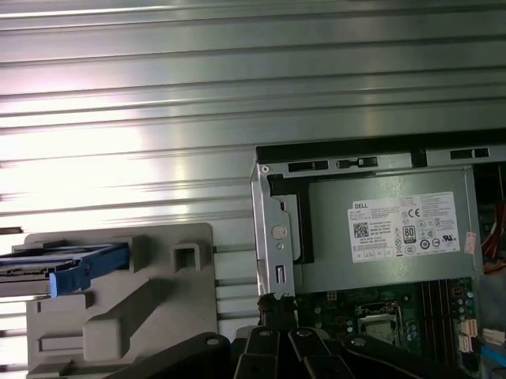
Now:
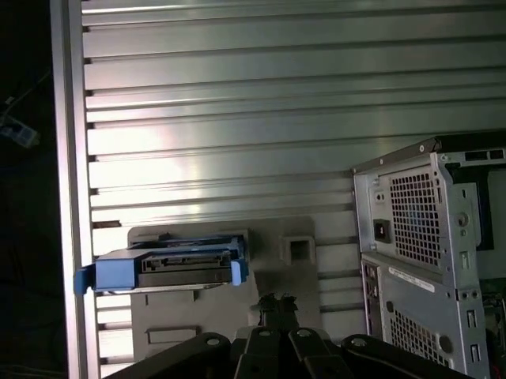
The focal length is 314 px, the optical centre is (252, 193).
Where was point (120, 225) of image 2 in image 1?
[21, 231]
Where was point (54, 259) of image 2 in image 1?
hidden
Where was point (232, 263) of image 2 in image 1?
[50, 275]
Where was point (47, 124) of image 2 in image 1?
hidden
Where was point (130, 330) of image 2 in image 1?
[25, 337]
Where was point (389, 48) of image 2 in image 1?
[292, 53]
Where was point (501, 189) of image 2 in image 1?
[333, 200]
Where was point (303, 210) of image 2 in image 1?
[202, 217]
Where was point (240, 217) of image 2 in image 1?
[139, 224]
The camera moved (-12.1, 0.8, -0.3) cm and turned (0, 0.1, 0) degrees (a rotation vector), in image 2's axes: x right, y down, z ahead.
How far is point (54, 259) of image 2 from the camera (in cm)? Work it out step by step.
Match in image 1: hidden, so can't triangulate
Depth by eye ~ 115.3 cm
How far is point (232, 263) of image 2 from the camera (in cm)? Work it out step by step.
Match in image 1: (50, 275)
Lens distortion: small
With the camera's turn undone = (50, 275) rotated by (0, -0.1, 0) degrees = (49, 275)
Disparity in x = 49 - 232 = -183 px
Pixels from centre = 49 - 252 = -203 px
Depth = (focal length * move right - pixels from centre * move ahead) / disparity = (314 * (-12.1) - (-203) * (-0.3)) / (-183) = (-3799.4 - 60.9) / (-183) = -3860.3 / (-183) = 21.1 cm
